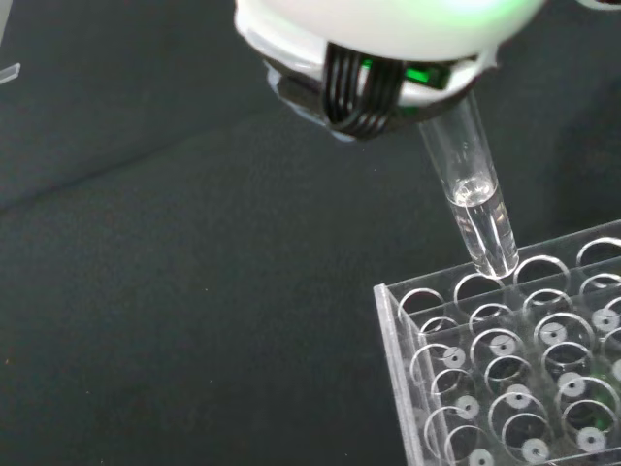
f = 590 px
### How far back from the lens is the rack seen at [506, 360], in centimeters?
28.2 cm

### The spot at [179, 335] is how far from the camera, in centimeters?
37.4 cm

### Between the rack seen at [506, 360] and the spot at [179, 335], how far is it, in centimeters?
19.8 cm

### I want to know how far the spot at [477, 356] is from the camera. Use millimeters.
288 mm

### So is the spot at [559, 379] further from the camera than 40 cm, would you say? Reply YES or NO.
NO

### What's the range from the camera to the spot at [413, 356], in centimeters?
24.9 cm

